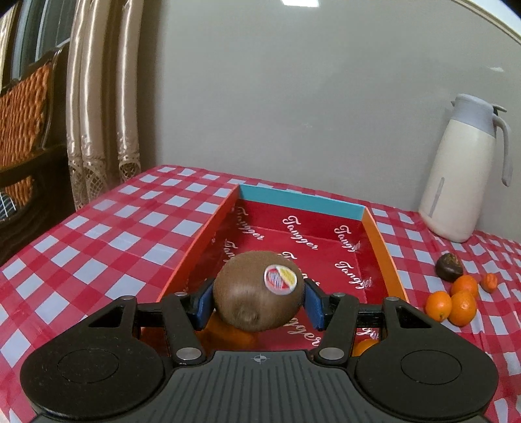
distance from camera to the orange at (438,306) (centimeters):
18.1
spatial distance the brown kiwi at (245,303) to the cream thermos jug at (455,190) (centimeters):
39.0
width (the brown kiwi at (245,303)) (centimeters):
4.7
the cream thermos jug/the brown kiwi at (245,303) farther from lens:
cream thermos jug
